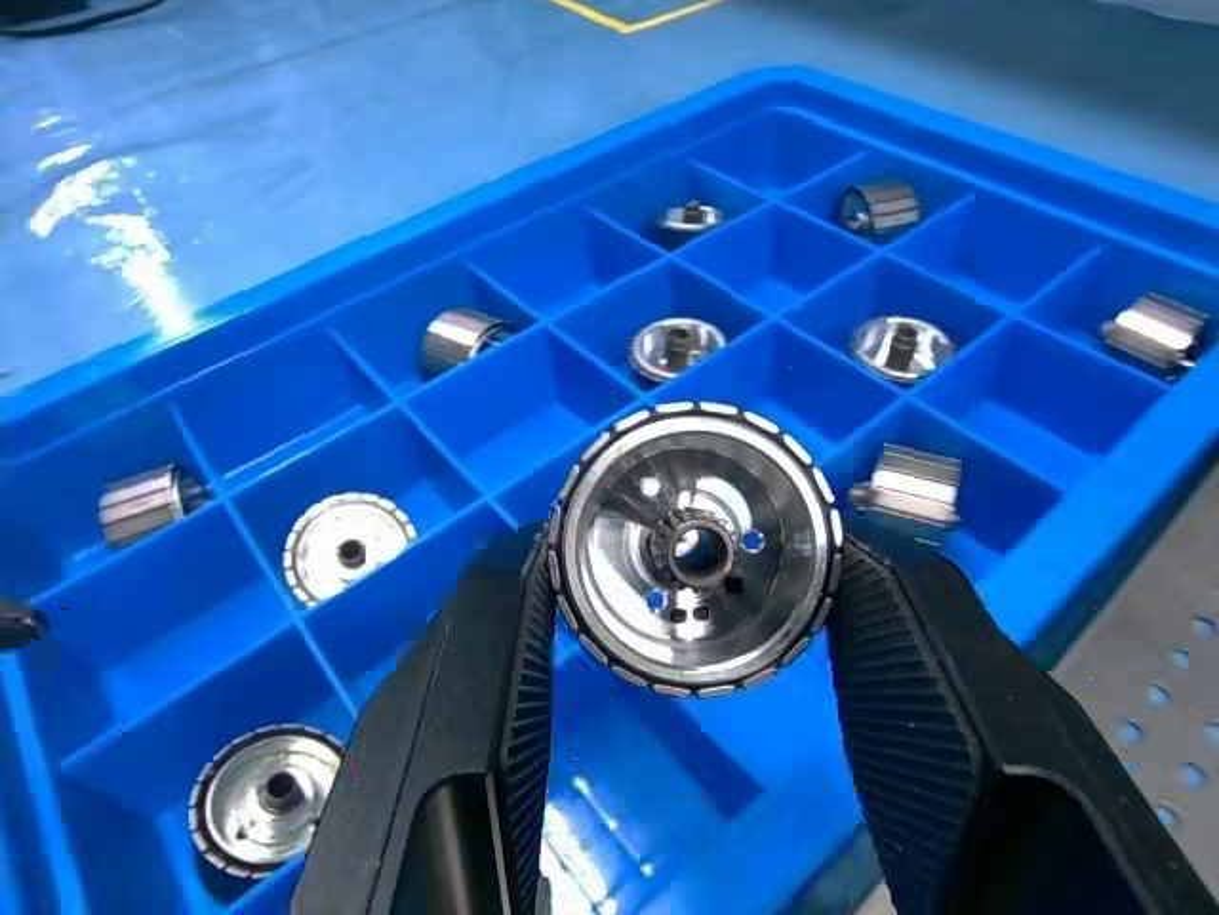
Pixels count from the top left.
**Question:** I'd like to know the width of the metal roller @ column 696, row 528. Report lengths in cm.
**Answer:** roughly 3.4 cm

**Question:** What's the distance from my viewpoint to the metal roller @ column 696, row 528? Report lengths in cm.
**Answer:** roughly 9.1 cm

